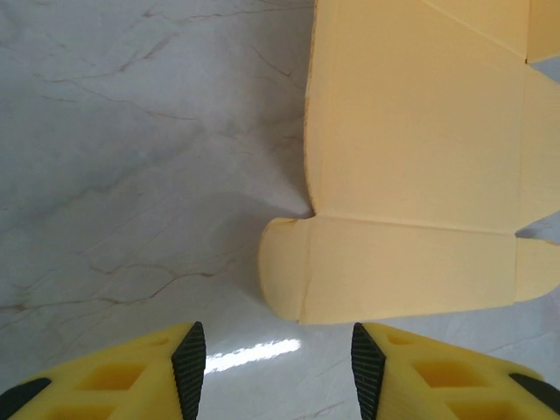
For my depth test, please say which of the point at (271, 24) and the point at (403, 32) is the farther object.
The point at (403, 32)
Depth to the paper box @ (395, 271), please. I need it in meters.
0.151m
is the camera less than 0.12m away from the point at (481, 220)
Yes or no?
No
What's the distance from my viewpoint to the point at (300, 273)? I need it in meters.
0.127m
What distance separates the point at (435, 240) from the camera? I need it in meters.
0.163m
